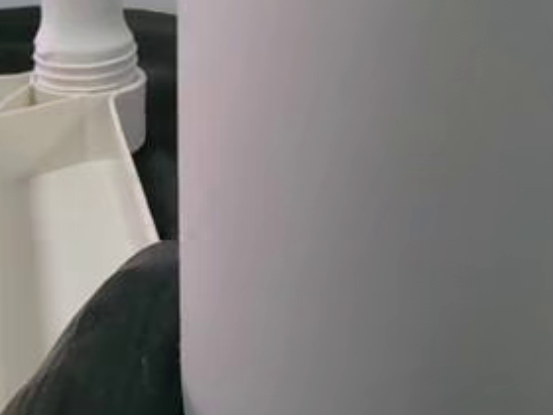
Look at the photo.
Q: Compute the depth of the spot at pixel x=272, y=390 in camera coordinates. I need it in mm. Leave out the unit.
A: 57
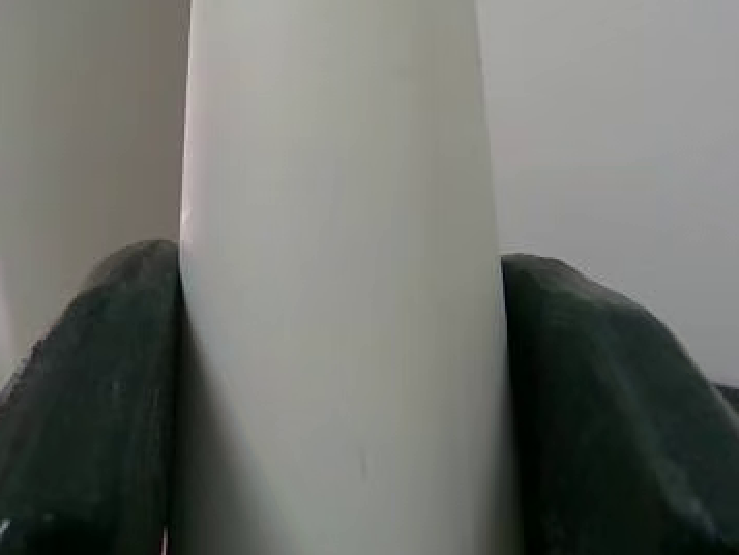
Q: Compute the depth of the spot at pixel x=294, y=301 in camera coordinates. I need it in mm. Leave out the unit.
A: 75
